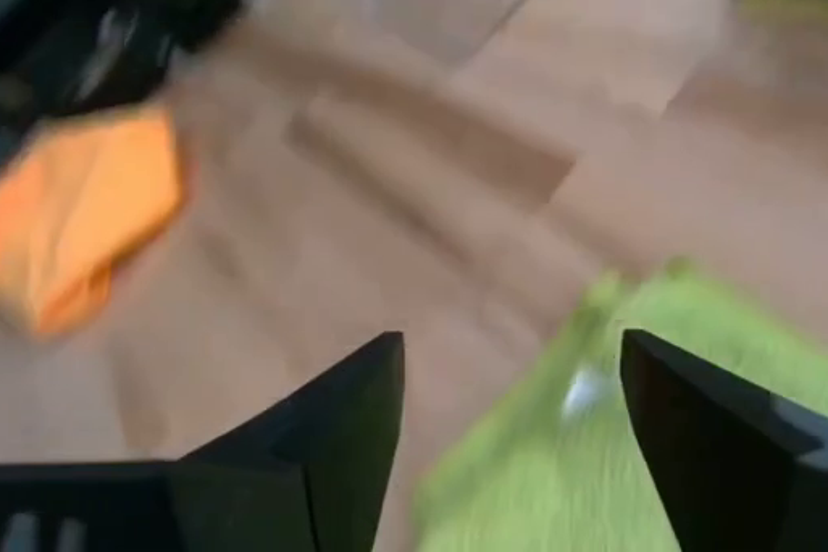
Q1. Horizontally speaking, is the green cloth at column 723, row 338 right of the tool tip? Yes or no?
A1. yes

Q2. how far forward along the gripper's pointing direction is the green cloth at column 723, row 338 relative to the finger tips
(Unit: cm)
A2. 9.1 centimetres

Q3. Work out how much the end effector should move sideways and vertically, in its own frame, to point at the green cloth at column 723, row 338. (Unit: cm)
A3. right 9.2 centimetres, down 4.7 centimetres

